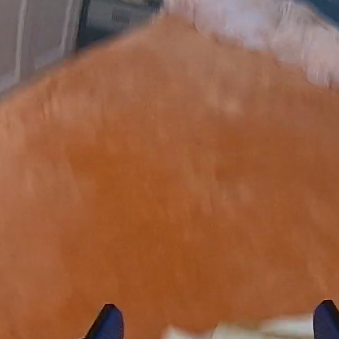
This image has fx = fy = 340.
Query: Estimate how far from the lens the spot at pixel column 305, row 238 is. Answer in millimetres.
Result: 457 millimetres, roughly.
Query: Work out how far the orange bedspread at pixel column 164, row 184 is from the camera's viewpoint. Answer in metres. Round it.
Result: It's about 0.47 metres away.
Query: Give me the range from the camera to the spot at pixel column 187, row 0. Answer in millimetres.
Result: That's 1345 millimetres.
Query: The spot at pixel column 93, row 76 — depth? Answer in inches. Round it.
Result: 28 inches.
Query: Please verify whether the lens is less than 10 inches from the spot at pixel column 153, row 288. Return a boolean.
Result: false
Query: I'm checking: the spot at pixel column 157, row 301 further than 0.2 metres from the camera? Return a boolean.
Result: true
